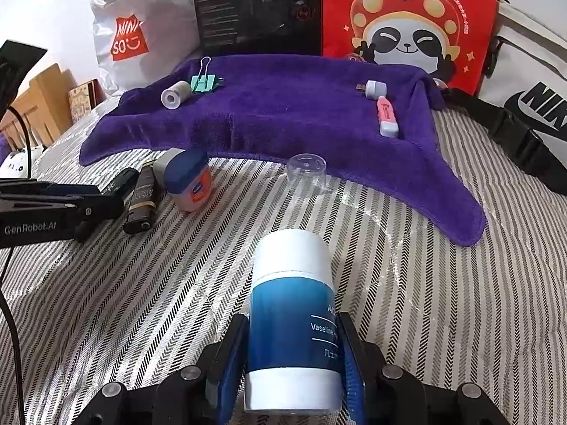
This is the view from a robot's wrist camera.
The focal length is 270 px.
The blue-and-white Vaseline bottle near [293, 367] width in cm? Answer: 3.1cm
Of the pink pen near [385, 114] and the small white cap near [288, 253], which lies nearer to the camera? Answer: the small white cap
Quick check: how far is the small white cap near [288, 253] from the blue cap near [188, 164] in cm? Answer: 9.5cm
what depth is the blue cap near [188, 164] at
(in cm) Answer: 15.3cm
